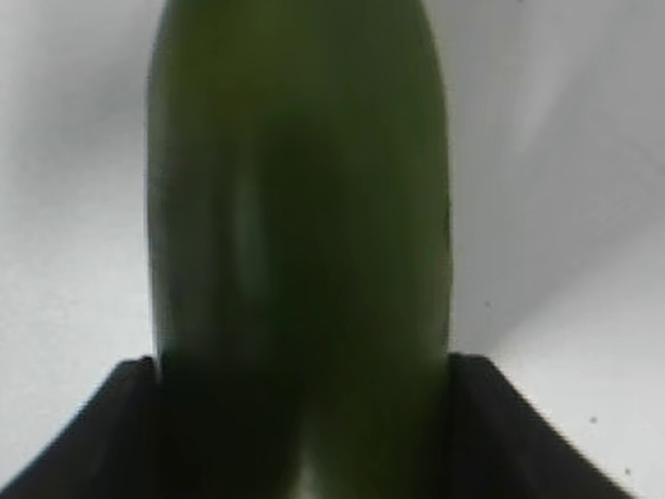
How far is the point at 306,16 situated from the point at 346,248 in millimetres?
27

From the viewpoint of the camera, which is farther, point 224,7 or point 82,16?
point 82,16

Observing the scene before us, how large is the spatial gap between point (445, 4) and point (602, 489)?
2.77 inches

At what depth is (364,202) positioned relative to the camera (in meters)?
0.098

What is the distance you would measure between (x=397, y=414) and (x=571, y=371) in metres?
0.048

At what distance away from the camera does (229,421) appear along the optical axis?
102 millimetres

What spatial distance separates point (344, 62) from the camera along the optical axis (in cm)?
9.7

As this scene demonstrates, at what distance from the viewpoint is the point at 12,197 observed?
140mm

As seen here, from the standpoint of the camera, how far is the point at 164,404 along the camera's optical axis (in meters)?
0.109

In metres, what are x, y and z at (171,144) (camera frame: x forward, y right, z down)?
(0.103, -0.020, -0.013)

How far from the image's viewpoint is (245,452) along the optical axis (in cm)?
10.3

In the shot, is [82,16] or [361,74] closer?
[361,74]

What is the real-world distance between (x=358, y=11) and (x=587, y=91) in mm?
42

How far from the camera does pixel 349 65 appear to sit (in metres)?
0.097

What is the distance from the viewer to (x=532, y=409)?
101 millimetres

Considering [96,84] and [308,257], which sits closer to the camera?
[308,257]

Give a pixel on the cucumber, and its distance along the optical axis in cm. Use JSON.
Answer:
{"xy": [298, 373], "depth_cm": 10.0}

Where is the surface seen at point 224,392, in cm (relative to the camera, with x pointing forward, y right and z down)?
(10.2, -1.3, 1.7)
